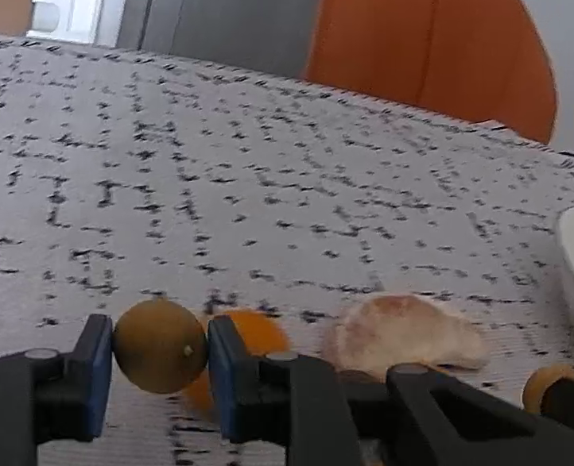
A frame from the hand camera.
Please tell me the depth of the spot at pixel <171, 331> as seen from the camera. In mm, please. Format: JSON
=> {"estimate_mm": 135}
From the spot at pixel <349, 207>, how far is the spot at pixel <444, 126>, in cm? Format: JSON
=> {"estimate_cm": 25.3}
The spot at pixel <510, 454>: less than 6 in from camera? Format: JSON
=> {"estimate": true}
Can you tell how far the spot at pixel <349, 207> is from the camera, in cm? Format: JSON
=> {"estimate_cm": 33.8}
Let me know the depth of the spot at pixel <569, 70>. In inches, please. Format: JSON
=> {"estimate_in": 46.6}
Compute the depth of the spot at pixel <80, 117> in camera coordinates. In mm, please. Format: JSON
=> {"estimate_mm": 330}
